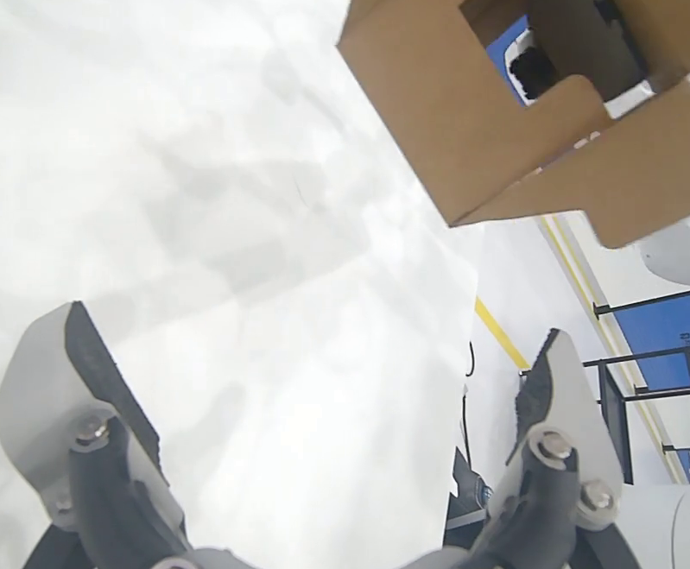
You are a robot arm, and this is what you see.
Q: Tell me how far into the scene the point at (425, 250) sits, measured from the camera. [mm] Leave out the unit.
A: 487
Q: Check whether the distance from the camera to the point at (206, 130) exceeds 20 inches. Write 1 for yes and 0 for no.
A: 0
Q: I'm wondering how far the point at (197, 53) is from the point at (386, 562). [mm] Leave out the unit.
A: 396
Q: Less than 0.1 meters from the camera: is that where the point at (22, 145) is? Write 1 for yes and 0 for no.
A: 0
